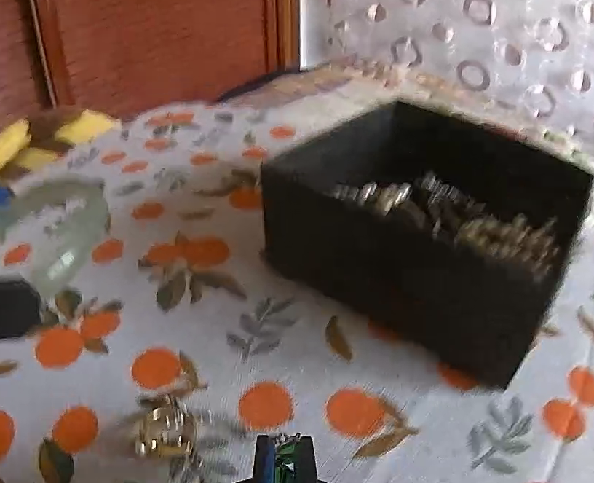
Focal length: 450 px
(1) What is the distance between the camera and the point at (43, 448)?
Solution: 14.0 cm
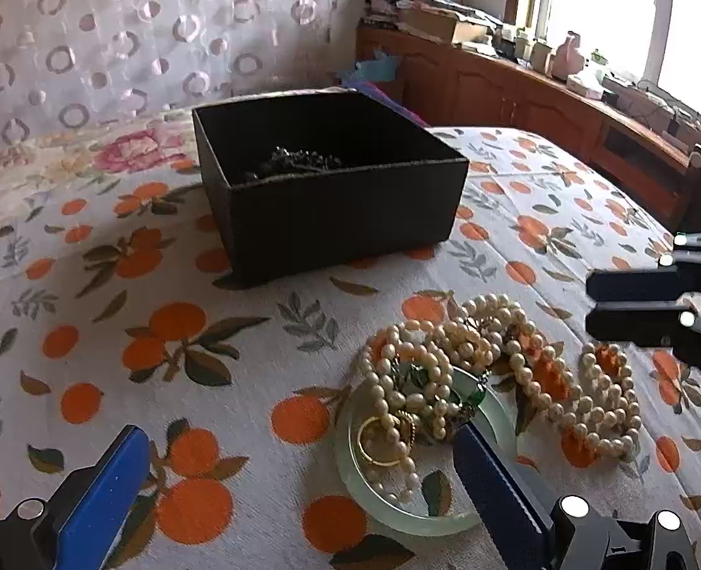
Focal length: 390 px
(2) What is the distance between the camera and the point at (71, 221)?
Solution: 22.2 cm
